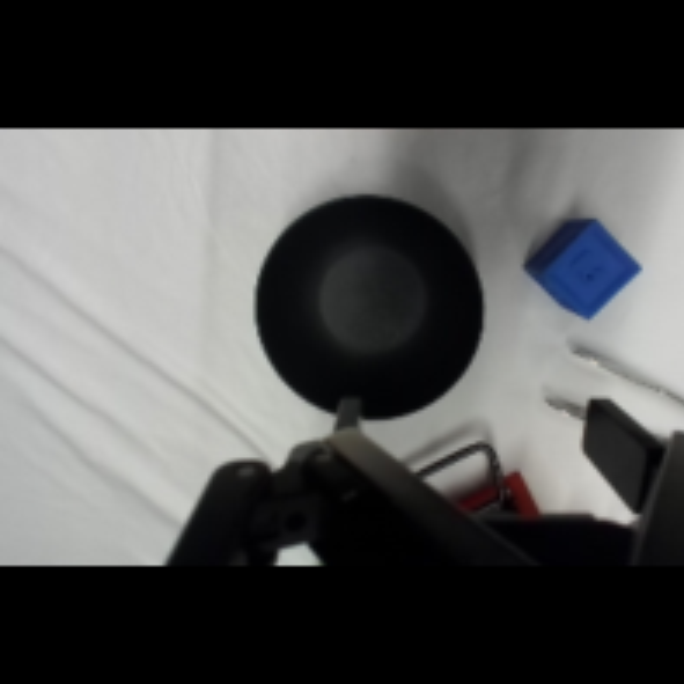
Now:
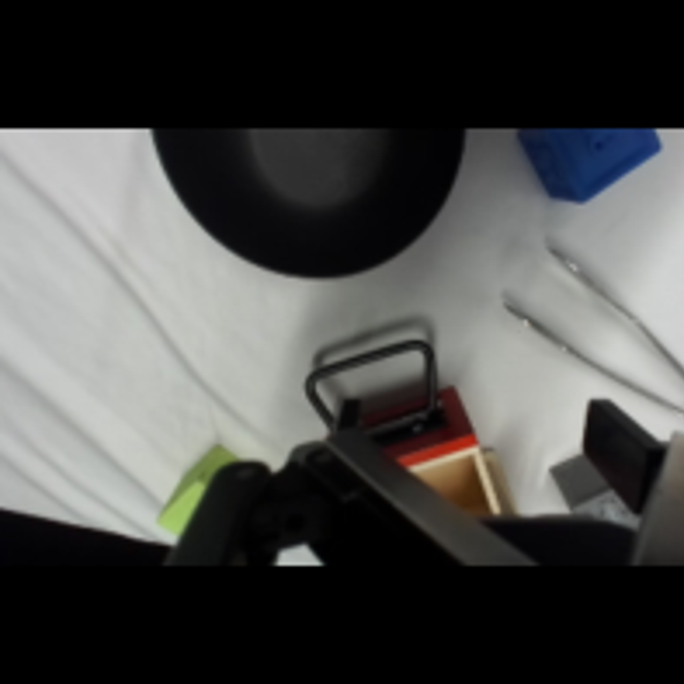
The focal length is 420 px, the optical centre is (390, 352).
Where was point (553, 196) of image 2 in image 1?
[565, 308]
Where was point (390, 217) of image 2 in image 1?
[439, 357]
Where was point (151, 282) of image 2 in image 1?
[263, 434]
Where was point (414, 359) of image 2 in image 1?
[479, 459]
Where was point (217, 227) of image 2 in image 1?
[314, 394]
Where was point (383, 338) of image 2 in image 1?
[449, 443]
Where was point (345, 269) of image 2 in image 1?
[413, 407]
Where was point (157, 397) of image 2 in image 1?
hidden
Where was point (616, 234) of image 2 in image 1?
[626, 324]
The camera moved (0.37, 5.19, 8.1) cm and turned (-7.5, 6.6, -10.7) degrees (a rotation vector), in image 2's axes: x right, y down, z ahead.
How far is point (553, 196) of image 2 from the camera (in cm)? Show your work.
Same point in image 1: (565, 308)
Lens distortion: small
Without the rotation = (565, 308) rotated by (7.5, -6.6, 10.7) degrees = (523, 283)
Disparity in y = 283 - 196 = 87 px
Pixels from centre = 283 - 352 = -69 px
Depth = (focal length · move down - pixels from centre · move ahead) / disparity = (420 · 5.19 - (-69) · 8.1) / 87 = (2179.8 - (-558.9)) / 87 = 2738.7 / 87 = 31.5 cm
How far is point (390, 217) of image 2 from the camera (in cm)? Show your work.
Same point in image 1: (439, 357)
Lens distortion: small
Without the rotation = (439, 357) rotated by (7.5, -6.6, 10.7) degrees = (394, 307)
Disparity in y = 307 - 217 = 90 px
Pixels from centre = 307 - 352 = -45 px
Depth = (focal length · move down - pixels from centre · move ahead) / disparity = (420 · 5.19 - (-45) · 8.1) / 90 = (2179.8 - (-364.5)) / 90 = 2544.3 / 90 = 28.3 cm
